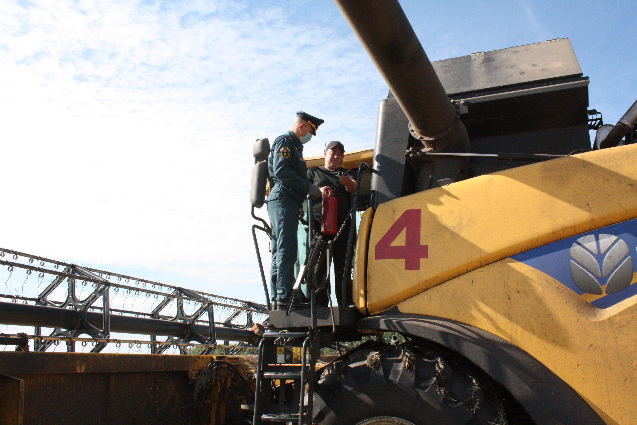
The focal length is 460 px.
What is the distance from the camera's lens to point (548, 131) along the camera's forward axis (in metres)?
3.71

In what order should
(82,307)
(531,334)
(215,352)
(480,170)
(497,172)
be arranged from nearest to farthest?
(531,334) → (497,172) → (480,170) → (82,307) → (215,352)

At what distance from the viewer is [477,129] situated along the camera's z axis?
150 inches

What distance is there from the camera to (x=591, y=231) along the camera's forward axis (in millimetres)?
2588

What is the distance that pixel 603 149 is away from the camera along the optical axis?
2766mm

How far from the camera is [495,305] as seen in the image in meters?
2.62

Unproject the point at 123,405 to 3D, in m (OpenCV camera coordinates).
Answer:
(-1.43, 1.42, 3.42)

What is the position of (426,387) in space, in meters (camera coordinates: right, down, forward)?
(0.60, 0.98, 2.58)

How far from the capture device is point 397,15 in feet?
8.52

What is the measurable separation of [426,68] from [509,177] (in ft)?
2.78

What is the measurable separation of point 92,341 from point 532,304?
3.73 meters

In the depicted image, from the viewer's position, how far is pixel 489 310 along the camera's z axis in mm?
2621

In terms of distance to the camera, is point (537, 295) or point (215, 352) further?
point (215, 352)

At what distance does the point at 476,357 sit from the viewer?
253 cm

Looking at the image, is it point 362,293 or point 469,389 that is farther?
point 362,293

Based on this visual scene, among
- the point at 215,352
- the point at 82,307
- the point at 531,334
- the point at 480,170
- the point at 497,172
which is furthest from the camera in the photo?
the point at 215,352

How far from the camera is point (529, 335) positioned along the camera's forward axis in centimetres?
252

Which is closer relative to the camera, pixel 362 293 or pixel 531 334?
pixel 531 334

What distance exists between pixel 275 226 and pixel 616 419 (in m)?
2.36

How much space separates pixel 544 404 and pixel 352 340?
1.66 metres

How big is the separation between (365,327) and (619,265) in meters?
1.47

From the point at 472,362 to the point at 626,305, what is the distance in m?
0.85

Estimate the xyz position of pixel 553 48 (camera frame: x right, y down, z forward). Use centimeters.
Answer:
(192, -134, 379)
